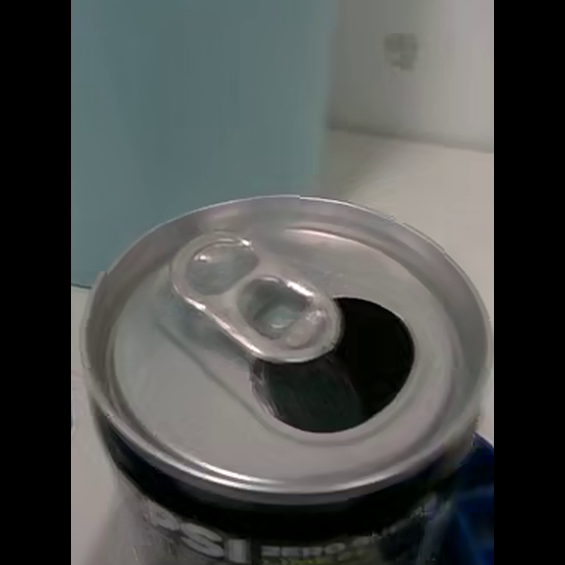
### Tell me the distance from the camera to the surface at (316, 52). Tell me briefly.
Approximately 201 mm.

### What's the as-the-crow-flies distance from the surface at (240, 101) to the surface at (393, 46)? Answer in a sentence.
I'd say 141 mm.

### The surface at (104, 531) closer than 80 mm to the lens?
No.

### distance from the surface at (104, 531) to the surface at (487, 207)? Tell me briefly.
roughly 204 mm

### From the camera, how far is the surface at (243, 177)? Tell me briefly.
Close to 199 mm.

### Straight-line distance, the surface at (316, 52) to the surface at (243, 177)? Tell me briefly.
Close to 51 mm.

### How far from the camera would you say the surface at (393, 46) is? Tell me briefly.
Depth: 289 mm.

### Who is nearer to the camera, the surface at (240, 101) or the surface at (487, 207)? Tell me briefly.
The surface at (240, 101), I think.

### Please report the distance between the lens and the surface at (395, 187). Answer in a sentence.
The depth is 283 mm.

